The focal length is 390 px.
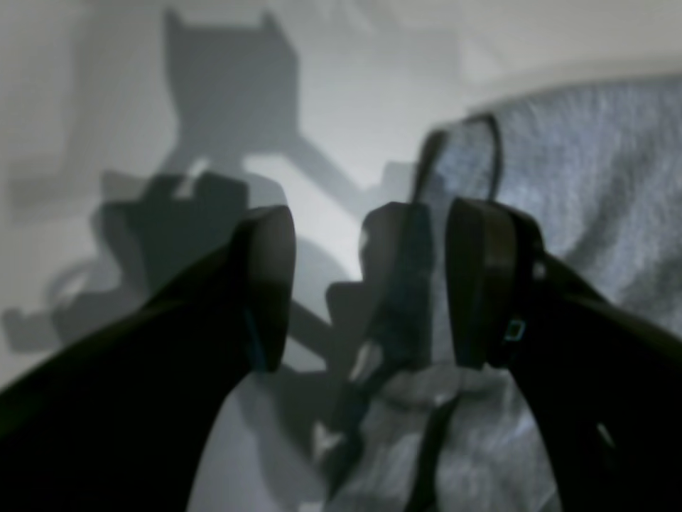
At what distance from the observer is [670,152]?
0.147 metres

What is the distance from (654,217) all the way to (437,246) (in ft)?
0.323

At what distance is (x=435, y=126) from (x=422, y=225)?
0.036 meters

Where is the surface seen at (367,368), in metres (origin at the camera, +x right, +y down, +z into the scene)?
(0.011, 0.043, 0.146)

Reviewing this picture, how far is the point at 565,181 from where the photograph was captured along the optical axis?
144 millimetres

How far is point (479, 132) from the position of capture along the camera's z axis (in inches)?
5.42

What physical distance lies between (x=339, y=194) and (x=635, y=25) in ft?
0.435

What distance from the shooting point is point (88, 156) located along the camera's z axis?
0.133m

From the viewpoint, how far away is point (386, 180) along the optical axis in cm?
13.8

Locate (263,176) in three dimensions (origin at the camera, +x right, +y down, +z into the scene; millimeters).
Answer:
(-26, -27, 136)

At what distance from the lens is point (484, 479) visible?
15.0cm

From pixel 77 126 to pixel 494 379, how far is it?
171mm

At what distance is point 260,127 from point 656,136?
0.156 m

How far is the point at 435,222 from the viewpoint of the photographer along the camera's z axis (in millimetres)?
139

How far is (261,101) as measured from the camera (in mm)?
134

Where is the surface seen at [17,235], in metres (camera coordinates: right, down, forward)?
(-0.103, -0.006, 0.134)

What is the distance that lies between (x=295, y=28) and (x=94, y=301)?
11.4cm

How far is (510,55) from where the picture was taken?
13.7 cm
